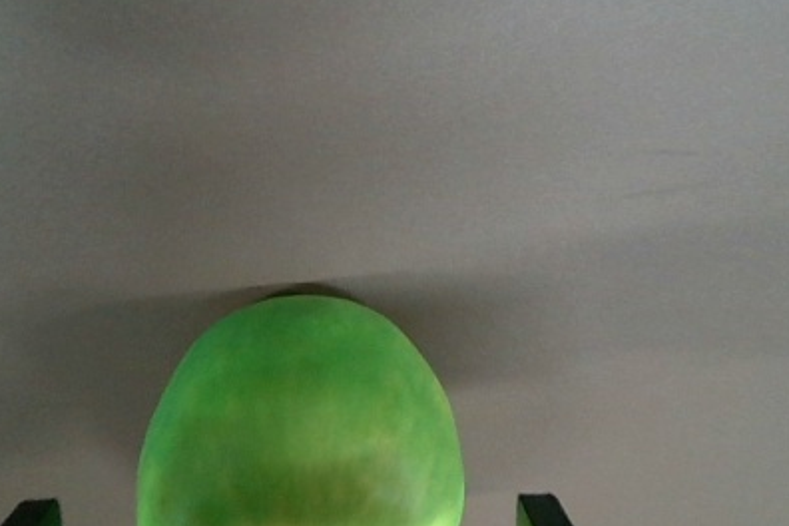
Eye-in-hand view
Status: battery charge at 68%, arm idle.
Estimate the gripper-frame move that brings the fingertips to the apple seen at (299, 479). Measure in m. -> Right: 0.002 metres / up: 0.008 metres / back: 0.001 metres.
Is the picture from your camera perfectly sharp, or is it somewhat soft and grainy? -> The picture is somewhat soft and grainy.
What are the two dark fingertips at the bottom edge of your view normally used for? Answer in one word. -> Gripping
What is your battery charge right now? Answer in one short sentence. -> My battery charge is at 68%.
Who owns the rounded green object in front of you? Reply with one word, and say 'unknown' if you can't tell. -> Unknown
